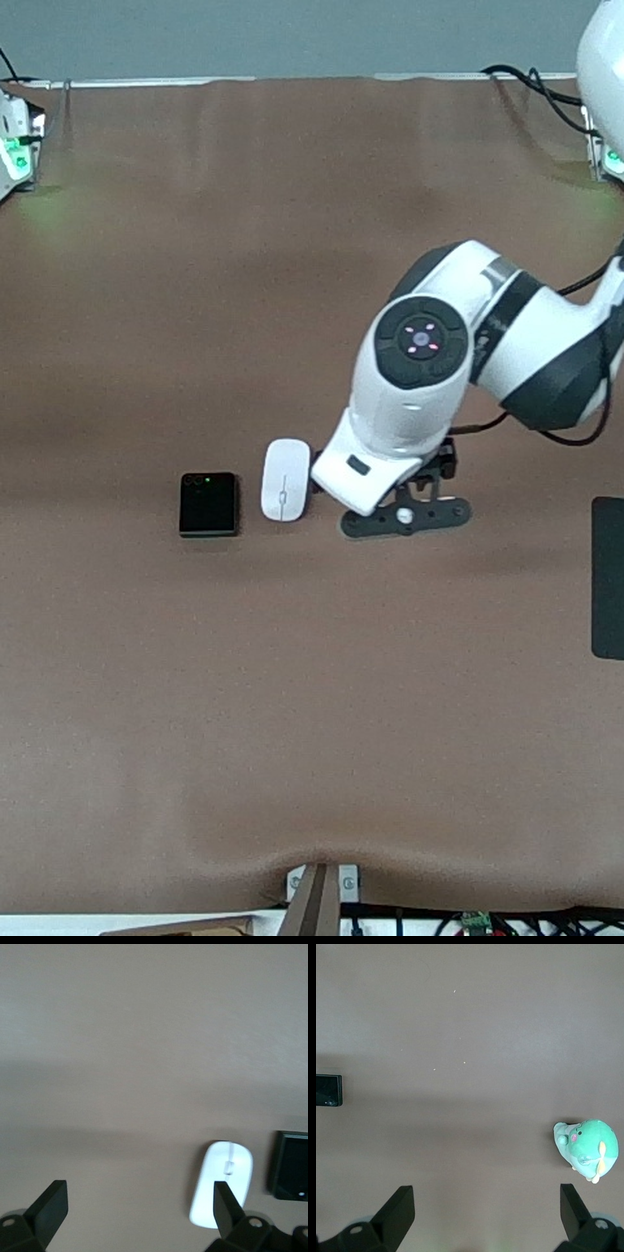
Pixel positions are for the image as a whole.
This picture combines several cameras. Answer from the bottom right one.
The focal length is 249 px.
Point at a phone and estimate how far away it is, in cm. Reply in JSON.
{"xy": [326, 1091], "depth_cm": 64.7}
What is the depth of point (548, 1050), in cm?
64.3
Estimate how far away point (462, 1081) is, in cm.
65.5
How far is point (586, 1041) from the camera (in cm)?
63.9
